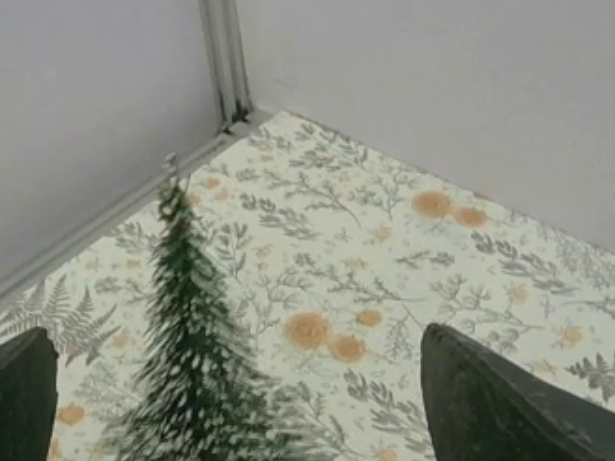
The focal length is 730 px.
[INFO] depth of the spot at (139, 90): 806 mm
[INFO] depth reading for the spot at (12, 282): 726 mm
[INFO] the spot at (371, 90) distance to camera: 774 mm
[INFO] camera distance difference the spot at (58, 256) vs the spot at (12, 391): 636 mm
